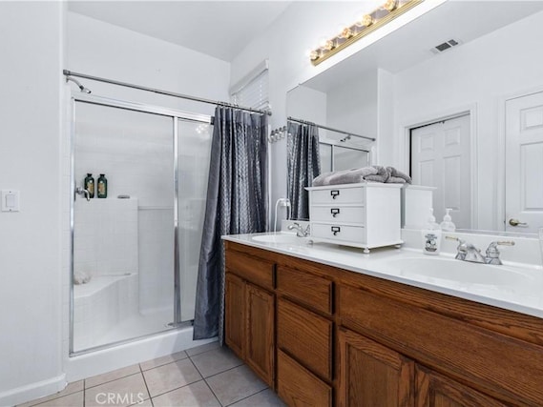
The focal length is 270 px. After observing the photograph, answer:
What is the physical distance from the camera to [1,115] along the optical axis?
1.56 meters

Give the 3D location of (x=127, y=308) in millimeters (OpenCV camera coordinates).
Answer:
(-1290, 944, 2532)

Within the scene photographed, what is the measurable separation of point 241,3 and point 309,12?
0.60m

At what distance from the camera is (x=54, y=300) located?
65.3 inches

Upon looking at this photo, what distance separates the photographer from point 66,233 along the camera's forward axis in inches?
69.1

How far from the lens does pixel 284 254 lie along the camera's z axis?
132 cm

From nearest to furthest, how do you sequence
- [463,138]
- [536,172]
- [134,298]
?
[536,172] < [463,138] < [134,298]

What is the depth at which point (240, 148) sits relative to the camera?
2245 mm

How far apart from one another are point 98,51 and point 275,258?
2.56 meters

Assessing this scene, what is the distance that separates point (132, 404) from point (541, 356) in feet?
5.93

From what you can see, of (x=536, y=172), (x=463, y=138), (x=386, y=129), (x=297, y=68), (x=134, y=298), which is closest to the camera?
(x=536, y=172)

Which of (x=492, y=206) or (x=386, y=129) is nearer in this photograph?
(x=492, y=206)

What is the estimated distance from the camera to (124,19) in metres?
2.51

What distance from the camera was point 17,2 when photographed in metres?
1.59

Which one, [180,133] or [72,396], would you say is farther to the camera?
[180,133]

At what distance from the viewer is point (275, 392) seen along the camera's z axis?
1.40 meters

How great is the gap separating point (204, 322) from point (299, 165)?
4.61ft

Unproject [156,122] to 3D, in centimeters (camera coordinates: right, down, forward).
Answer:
(-108, -77, 264)

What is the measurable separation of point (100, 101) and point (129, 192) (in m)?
1.11

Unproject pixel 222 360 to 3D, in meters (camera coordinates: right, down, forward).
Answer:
(-0.34, 1.10, 1.94)

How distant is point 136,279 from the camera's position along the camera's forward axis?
2.66 meters

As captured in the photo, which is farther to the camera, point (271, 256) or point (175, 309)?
point (175, 309)

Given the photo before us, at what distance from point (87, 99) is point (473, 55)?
2201mm
